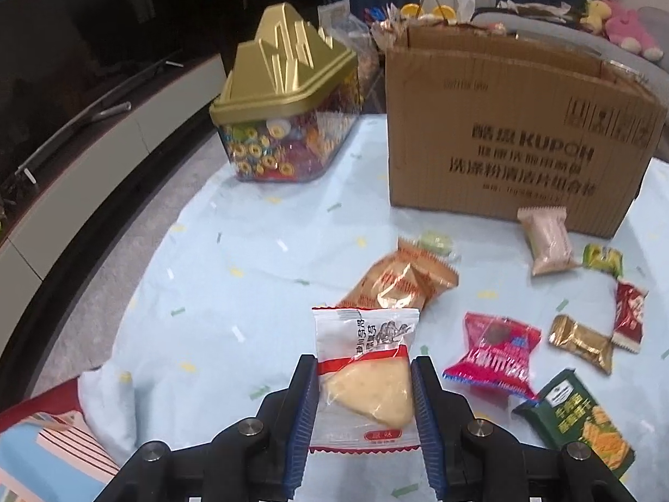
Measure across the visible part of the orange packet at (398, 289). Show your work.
True span ≈ 4.4 cm
Edge pixels: (373, 264), (419, 310)
Span in the image = √((419 - 373)² + (310 - 264)²) = 65 px
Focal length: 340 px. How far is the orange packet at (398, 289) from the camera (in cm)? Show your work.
Depth = focal length × true span / span in the image = 340 × 4.4 / 65 = 23.0 cm
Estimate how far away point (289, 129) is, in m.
0.30
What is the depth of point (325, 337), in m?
0.12
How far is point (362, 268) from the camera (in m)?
0.27
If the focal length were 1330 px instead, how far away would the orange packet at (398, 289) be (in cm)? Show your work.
Depth = focal length × true span / span in the image = 1330 × 4.4 / 65 = 90.0 cm
